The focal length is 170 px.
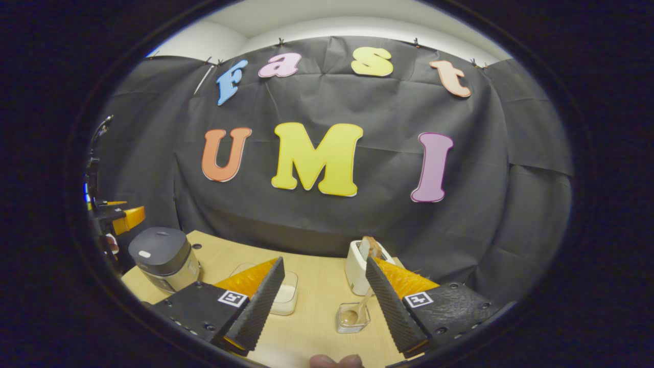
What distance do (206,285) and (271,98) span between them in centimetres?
82.5

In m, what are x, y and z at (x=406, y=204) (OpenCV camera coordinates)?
(0.314, 0.020, 0.583)

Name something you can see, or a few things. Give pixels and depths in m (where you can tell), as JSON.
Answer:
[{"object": "wooden spoon", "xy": [353, 312]}, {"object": "cooker", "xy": [164, 258]}, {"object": "white toaster", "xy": [357, 266], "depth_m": 0.480}]

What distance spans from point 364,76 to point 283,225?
0.83m

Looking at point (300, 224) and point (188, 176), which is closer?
point (300, 224)

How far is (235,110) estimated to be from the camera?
66.8 cm

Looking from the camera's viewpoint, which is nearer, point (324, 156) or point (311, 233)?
point (324, 156)

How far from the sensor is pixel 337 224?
2.140ft

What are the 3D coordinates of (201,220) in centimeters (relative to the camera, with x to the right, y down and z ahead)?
(-75.0, 14.4, 82.2)

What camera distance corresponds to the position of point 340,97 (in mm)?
575

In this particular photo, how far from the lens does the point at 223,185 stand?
73.2 centimetres

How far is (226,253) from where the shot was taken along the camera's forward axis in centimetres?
66.9

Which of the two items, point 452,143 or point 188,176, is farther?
point 188,176

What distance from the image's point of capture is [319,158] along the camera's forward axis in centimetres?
61.8

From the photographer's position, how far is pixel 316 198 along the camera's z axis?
653mm

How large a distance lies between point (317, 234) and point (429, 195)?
1.590ft

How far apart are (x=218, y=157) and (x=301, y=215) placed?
0.55 meters

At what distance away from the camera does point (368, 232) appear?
640 mm
